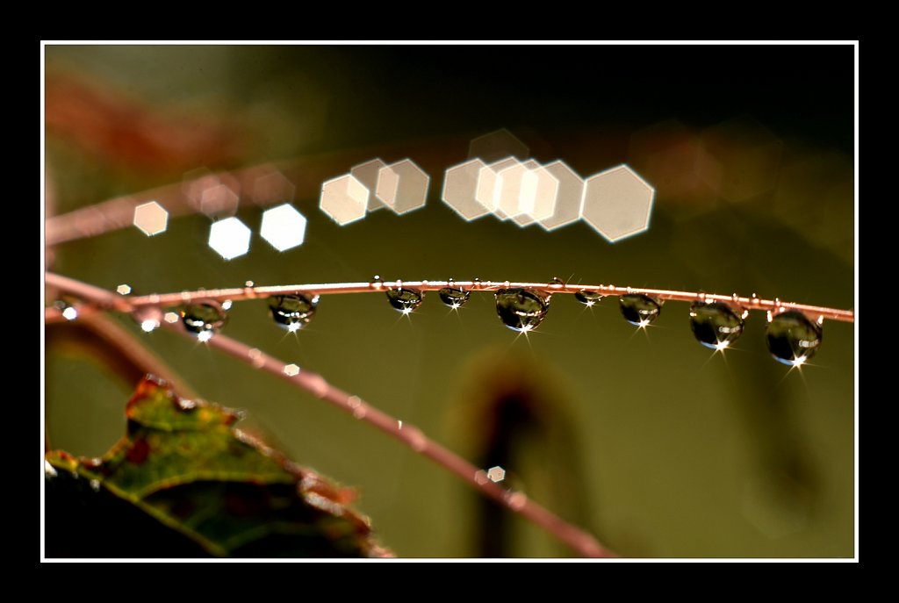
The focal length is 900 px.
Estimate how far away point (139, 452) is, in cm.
6.4
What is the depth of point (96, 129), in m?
0.095
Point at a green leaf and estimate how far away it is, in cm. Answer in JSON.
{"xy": [196, 492], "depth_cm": 6.4}
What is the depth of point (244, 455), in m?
0.063
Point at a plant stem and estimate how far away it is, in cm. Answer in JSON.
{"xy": [479, 286], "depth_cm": 5.5}
